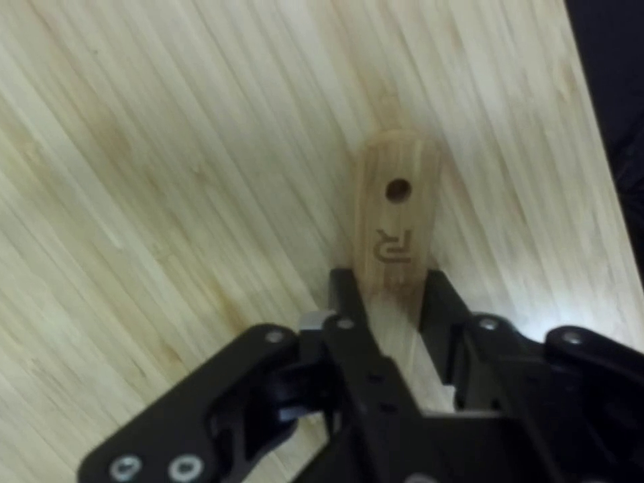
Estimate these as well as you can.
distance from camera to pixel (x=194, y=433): 9 centimetres.
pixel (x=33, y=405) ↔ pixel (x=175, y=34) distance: 15 centimetres.
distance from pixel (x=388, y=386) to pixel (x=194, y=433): 4 centimetres.
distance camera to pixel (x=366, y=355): 11 centimetres.
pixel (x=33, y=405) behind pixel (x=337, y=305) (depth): 4 centimetres.
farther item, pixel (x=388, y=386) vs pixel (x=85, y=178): Pixel (x=85, y=178).
